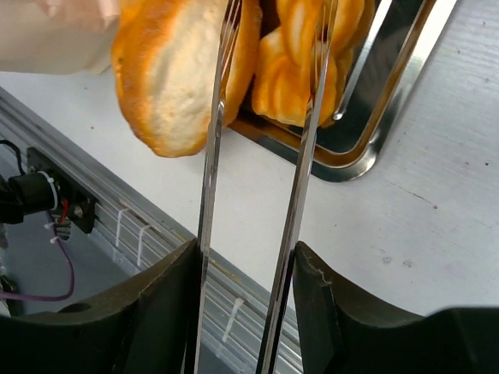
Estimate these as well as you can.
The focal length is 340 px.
So, the split round roll at (x=165, y=49) or the bag at (x=33, y=36), which would you say is closer to the gripper's fingertips? Answer: the split round roll
In what sideways direction, relative to this photo, does the silver tray at (x=406, y=27) have to be moved to line up with the gripper? Answer: left
